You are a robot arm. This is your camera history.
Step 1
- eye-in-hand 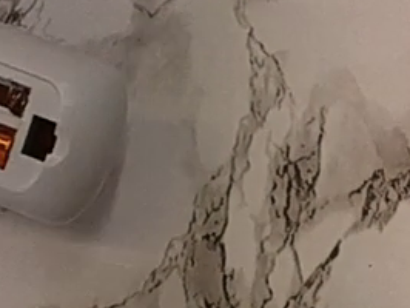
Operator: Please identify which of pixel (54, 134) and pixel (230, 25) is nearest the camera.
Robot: pixel (54, 134)
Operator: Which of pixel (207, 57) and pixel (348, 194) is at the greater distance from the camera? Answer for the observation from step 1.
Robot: pixel (207, 57)
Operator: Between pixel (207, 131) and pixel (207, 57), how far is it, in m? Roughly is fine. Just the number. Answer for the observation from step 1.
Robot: 0.03
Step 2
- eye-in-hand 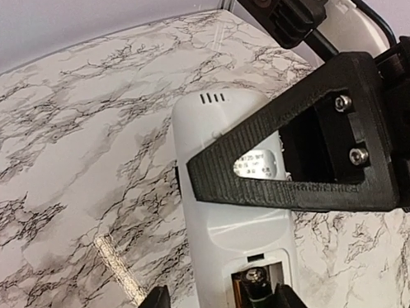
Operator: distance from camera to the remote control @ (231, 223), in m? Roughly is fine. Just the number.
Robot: 0.10
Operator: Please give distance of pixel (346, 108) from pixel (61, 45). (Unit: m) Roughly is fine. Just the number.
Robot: 0.57
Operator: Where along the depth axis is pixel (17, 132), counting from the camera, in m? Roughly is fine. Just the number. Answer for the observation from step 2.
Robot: 0.34
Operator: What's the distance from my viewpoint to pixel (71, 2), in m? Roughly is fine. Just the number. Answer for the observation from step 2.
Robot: 0.45
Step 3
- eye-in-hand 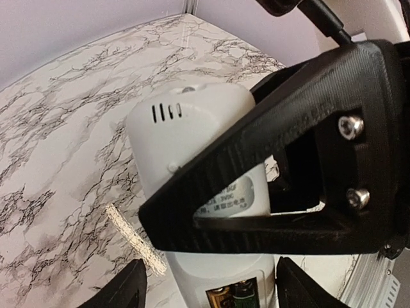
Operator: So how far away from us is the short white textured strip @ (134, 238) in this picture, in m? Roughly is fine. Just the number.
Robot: 0.23
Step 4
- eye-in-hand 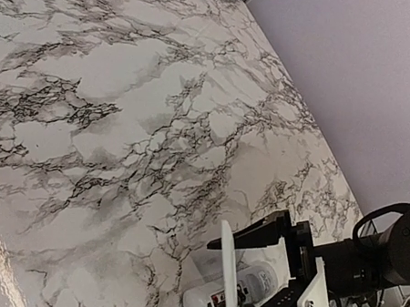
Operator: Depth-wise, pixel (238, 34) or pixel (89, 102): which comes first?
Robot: pixel (89, 102)
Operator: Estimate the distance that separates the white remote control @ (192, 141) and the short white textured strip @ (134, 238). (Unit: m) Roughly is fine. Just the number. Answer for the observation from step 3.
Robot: 0.21
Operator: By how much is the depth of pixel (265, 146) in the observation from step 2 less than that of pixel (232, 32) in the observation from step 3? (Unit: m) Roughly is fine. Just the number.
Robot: 0.47
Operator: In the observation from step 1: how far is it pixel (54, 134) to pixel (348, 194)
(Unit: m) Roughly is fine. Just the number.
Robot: 0.09
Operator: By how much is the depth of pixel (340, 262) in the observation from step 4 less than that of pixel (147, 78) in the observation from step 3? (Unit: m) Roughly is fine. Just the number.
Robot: 0.13
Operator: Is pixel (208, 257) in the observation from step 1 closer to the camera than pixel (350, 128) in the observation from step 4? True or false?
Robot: true
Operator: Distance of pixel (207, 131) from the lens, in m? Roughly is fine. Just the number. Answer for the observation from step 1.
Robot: 0.17
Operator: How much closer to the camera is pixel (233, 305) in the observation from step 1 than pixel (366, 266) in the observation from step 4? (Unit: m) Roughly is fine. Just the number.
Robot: 0.09
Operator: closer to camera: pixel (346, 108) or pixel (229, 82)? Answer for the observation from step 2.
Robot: pixel (346, 108)
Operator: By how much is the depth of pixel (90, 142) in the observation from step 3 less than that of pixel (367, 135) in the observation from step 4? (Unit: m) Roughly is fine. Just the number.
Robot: 0.42
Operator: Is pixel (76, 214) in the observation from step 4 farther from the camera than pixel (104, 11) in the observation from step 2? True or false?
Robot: false
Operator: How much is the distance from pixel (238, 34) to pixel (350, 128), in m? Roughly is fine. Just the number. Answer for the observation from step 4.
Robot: 0.37
